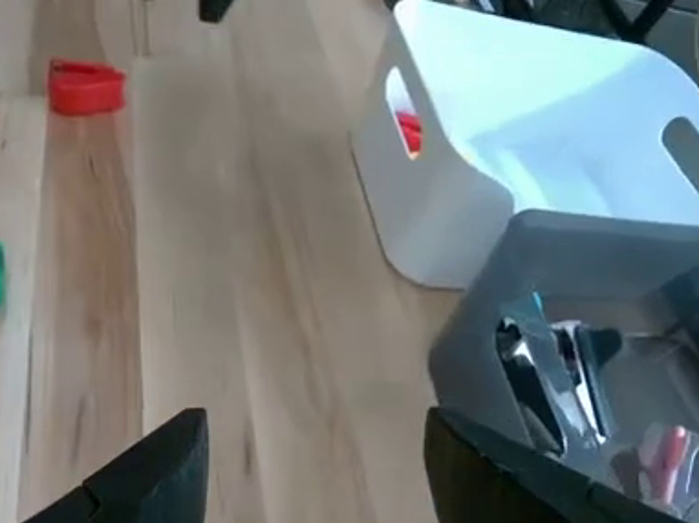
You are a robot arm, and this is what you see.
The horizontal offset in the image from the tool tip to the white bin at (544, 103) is 0.164 m to the right.
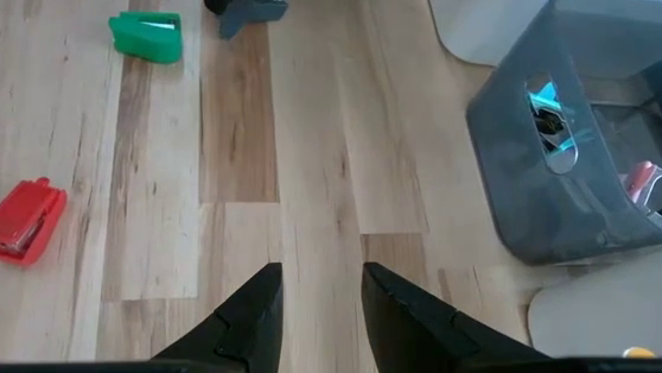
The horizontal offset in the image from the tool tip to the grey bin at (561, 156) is 0.121 m to the right.
